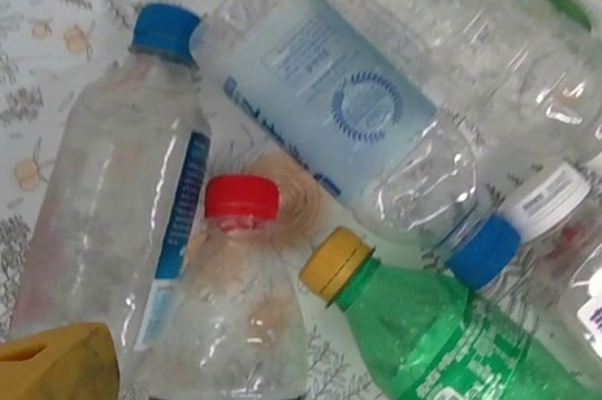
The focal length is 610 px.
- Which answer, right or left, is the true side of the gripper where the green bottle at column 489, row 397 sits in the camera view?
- Right
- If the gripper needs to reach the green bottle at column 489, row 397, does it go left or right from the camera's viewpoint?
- Right
